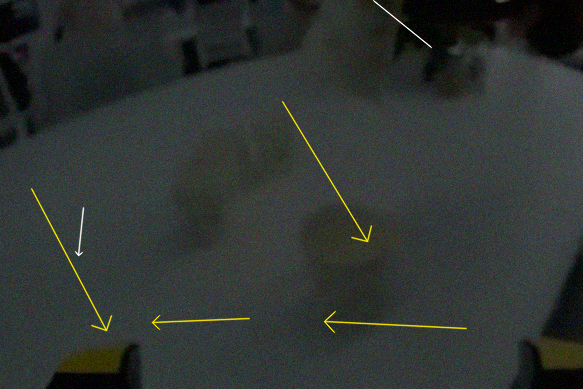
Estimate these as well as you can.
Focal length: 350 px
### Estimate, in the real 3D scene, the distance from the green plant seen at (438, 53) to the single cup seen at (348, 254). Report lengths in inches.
30.1 in.

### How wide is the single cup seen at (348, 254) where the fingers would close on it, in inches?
2.3 in.

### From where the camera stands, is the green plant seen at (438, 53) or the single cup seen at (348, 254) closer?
The single cup.

